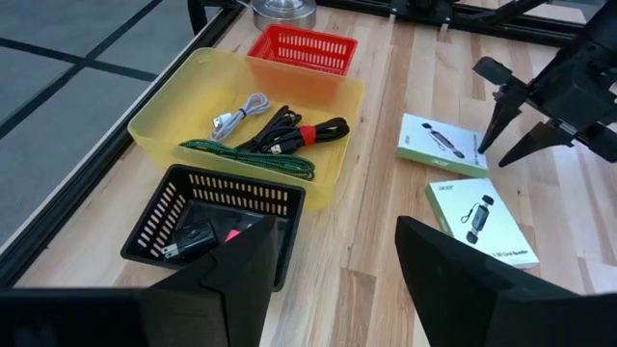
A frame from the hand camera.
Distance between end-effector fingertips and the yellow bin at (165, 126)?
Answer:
37.9cm
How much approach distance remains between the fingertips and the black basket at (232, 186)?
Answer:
22.5cm
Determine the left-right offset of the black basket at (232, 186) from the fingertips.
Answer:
left by 9.7cm
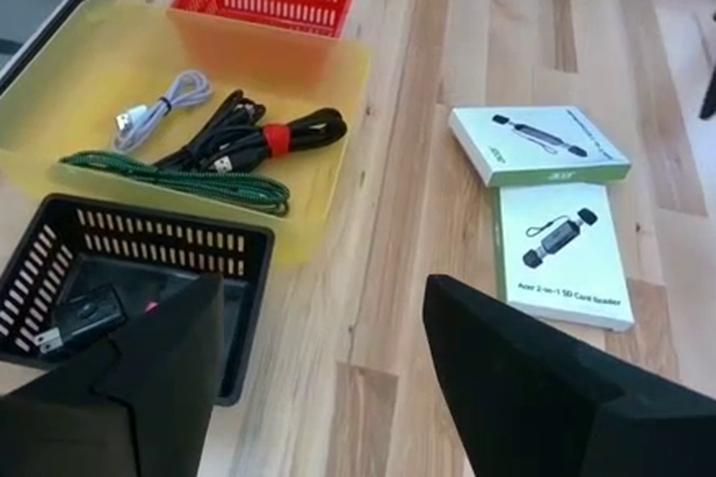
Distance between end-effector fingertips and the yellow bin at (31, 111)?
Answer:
37.7cm
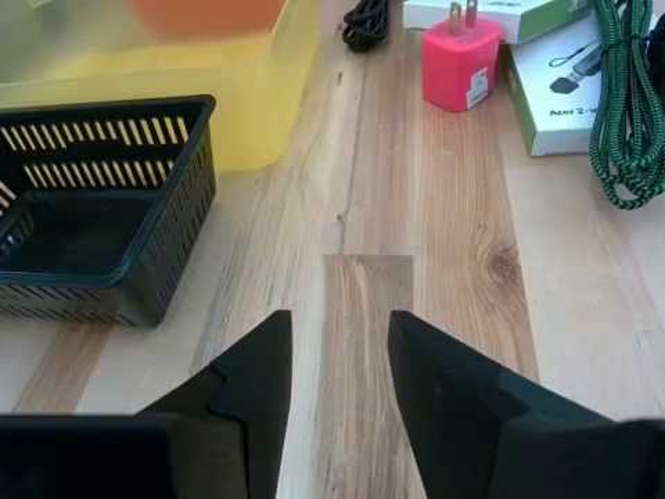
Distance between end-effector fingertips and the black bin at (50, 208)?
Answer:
22.5cm
